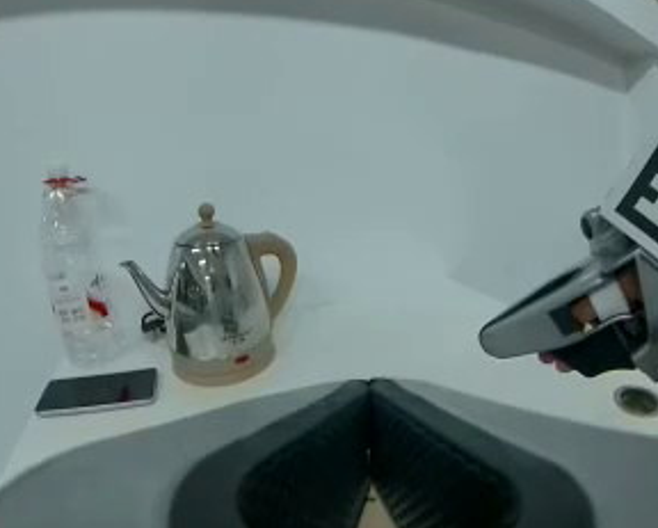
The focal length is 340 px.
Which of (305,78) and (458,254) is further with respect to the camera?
(458,254)

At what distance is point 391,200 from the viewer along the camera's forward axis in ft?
2.315

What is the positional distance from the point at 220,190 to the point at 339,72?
315 mm

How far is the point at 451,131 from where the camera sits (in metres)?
0.705

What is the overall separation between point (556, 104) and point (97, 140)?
1.112 m

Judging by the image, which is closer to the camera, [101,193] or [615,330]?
[615,330]

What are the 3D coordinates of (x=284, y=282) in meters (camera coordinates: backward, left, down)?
(-0.584, 0.075, 0.031)

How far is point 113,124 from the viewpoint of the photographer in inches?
19.84

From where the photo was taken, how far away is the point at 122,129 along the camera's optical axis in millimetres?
511

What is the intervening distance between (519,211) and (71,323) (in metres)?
1.015

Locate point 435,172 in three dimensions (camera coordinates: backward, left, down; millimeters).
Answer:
(-721, -235, -202)

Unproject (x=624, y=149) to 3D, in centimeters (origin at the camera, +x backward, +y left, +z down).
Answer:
(-97.7, -111.3, -41.0)

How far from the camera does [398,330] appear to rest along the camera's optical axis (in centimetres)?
60.6

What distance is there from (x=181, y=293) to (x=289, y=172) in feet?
0.956

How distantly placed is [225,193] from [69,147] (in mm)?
277

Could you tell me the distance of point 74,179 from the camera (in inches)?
18.78

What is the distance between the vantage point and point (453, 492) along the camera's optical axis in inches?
2.84

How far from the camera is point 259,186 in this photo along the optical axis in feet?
2.008

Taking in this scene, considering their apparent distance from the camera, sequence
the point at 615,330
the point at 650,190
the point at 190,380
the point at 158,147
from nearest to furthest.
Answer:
the point at 650,190
the point at 615,330
the point at 190,380
the point at 158,147

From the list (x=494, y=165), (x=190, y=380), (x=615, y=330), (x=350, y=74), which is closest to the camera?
(x=615, y=330)

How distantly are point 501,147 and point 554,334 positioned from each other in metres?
0.720

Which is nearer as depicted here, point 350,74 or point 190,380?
point 190,380

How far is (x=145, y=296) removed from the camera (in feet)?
1.498
